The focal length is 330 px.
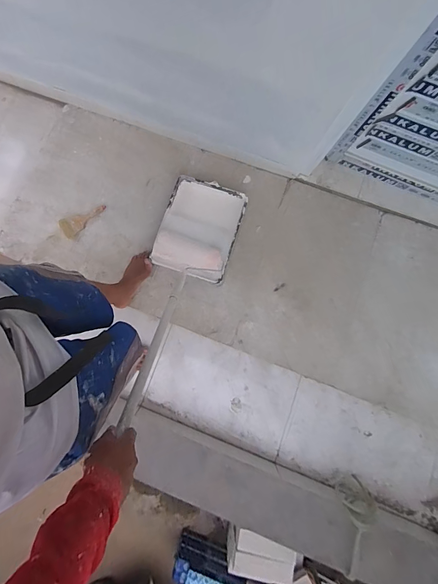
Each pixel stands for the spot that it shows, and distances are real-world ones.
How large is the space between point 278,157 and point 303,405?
0.883 meters

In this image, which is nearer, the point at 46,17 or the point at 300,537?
the point at 46,17

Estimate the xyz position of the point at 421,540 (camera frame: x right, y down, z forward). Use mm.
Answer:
(624, 751, 1233)

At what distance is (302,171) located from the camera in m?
1.223

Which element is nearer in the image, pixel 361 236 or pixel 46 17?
pixel 46 17

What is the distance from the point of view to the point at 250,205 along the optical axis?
1.261 meters

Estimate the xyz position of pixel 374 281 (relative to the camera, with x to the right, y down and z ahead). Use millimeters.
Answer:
(561, -55, 1263)

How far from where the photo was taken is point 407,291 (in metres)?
1.275

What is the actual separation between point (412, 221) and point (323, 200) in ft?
1.160

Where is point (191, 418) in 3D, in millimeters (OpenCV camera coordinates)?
(-102, 424, 1245)

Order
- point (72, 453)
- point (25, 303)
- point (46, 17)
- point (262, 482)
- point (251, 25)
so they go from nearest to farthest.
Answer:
point (25, 303), point (72, 453), point (251, 25), point (46, 17), point (262, 482)

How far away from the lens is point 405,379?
1.281 metres

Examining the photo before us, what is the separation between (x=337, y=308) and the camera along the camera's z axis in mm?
1256

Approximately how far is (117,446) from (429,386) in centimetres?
117.0

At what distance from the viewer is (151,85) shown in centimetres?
93.6

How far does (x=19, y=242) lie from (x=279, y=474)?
123.7cm

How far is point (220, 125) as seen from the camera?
1026 millimetres

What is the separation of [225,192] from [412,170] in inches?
25.76

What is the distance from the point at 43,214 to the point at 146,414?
0.851 meters

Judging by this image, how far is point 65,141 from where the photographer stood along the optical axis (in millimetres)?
1257

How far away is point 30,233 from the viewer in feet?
4.056

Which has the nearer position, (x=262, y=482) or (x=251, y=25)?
(x=251, y=25)

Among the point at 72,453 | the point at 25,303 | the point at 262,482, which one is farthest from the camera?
the point at 262,482
